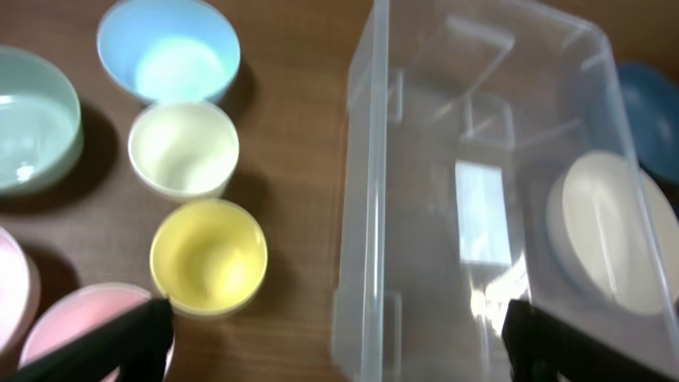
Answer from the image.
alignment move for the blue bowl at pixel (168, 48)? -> left 18 cm / up 5 cm
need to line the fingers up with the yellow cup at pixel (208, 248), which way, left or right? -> left
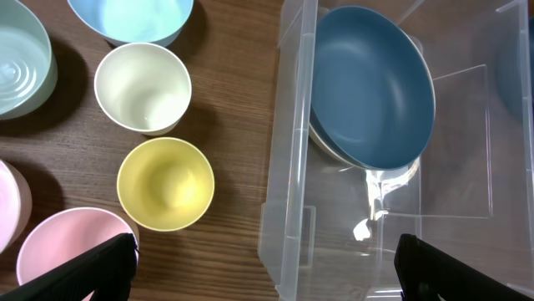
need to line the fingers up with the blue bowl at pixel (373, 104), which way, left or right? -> right
